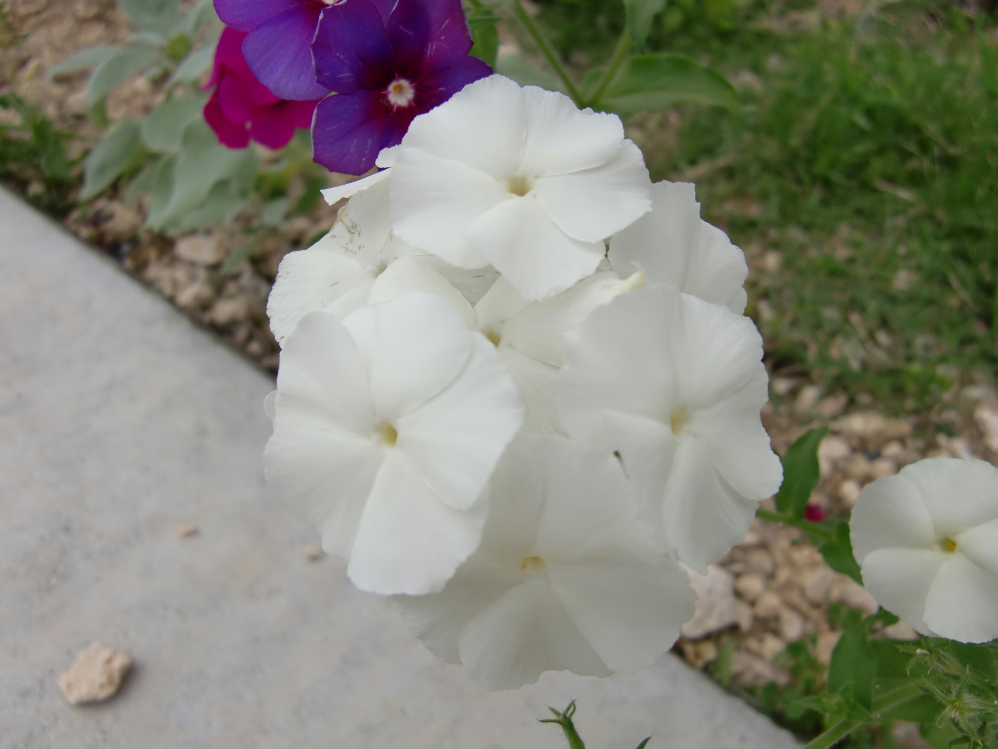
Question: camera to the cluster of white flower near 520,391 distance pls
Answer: about 12.4 cm

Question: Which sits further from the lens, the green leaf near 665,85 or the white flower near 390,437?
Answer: the green leaf

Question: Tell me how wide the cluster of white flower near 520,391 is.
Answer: about 5.5 cm

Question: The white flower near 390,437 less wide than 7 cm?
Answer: yes

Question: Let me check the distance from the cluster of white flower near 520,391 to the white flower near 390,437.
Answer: about 1.5 cm

